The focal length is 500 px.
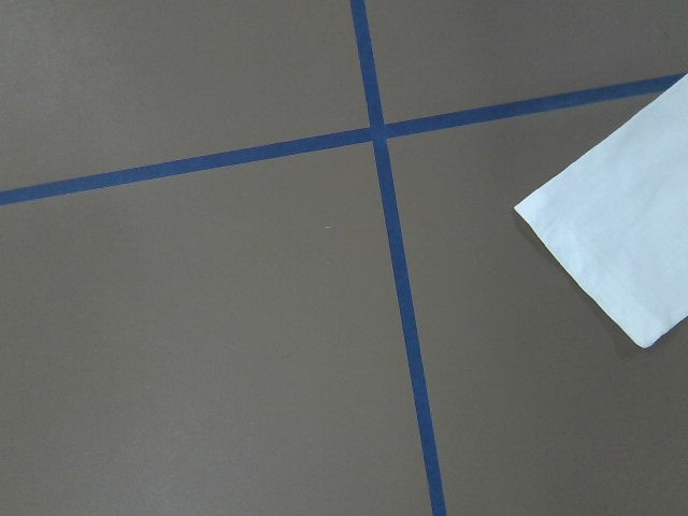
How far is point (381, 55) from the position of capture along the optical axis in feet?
1.137

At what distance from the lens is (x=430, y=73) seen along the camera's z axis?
0.346 m

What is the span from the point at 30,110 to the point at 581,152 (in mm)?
390

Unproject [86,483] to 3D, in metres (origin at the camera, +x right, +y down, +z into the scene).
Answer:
(-0.190, 0.164, 0.367)

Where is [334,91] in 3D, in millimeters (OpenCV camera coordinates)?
(-7, -118, 349)

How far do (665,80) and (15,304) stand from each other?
48.6cm

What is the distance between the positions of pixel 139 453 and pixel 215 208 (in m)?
0.188

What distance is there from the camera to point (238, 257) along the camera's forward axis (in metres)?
0.356

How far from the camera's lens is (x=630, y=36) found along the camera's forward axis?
1.116 feet

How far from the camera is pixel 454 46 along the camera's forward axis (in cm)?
34.5

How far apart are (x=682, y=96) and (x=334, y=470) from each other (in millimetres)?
356

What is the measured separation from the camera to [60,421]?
1.199 feet

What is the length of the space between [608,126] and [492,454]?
0.243 metres

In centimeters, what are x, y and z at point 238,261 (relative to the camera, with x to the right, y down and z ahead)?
(-7.6, 0.1, 35.6)

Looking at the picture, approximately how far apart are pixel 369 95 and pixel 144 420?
28.4 cm

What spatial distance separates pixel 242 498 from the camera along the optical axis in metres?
0.363

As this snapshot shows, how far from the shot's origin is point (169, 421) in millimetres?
363

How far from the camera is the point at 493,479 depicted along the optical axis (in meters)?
0.356
